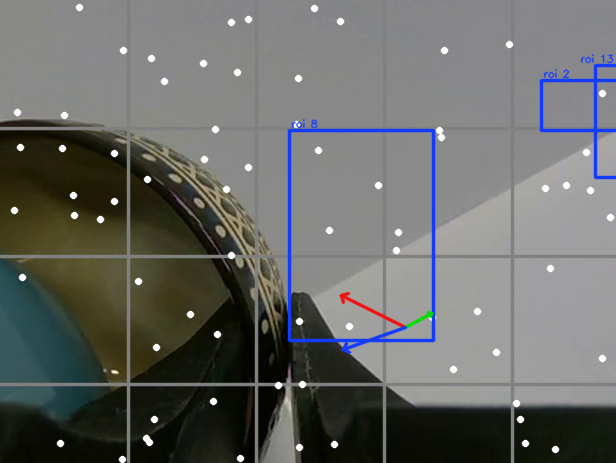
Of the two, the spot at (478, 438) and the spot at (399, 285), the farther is the spot at (399, 285).
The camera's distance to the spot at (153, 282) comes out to 6.6 in.
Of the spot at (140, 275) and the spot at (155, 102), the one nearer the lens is the spot at (140, 275).
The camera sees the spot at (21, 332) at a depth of 4.2 in.
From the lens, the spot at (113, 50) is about 13.5 in away.
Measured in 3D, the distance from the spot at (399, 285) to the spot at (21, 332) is 19.2 in.
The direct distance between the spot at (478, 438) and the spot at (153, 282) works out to 5.8 in.
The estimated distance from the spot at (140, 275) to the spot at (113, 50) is 8.7 in.
